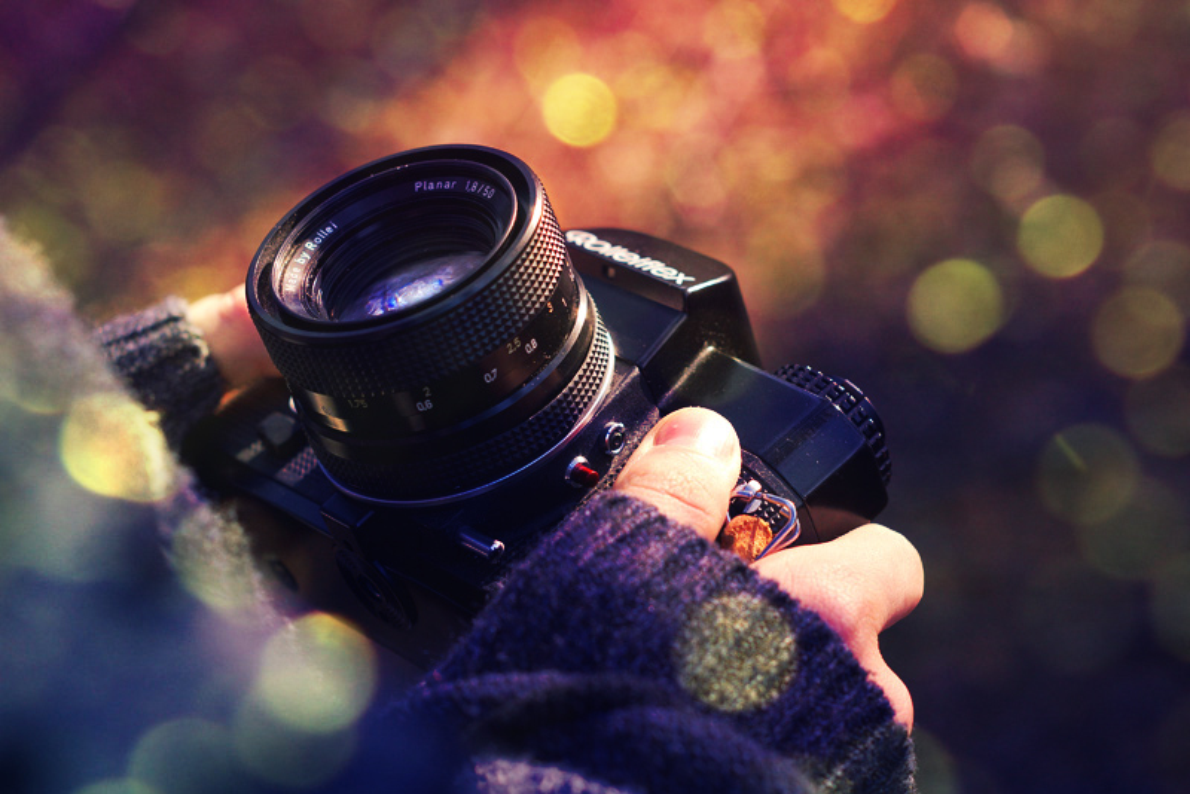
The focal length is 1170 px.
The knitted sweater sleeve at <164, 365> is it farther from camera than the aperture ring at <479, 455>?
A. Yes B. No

A

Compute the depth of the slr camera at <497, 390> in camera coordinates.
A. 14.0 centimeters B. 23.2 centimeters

B

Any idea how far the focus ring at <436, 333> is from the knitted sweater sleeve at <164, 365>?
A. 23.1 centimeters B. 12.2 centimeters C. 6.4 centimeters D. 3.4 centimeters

B

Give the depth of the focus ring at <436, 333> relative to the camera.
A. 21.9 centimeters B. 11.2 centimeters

A

